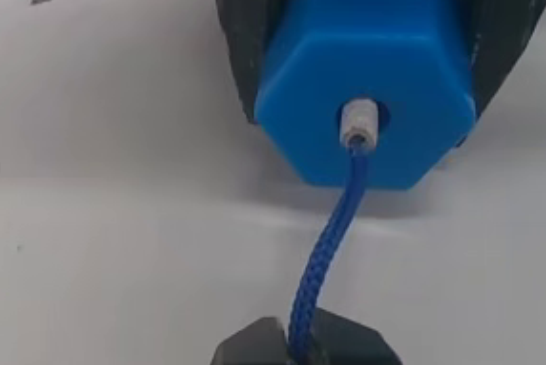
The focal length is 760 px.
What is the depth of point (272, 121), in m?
0.11
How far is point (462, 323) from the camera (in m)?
0.11
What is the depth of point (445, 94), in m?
0.10
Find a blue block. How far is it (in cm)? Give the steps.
Location: (369, 29)
Edge pixels: (265, 55), (466, 60)
Apparent size = √((466 − 265)² + (60 − 55)²) = 201 px
Physical size ≈ 2.8 cm
Depth = focal length × physical size ÷ apparent size = 760 × 2.8 ÷ 201 = 10.6 cm
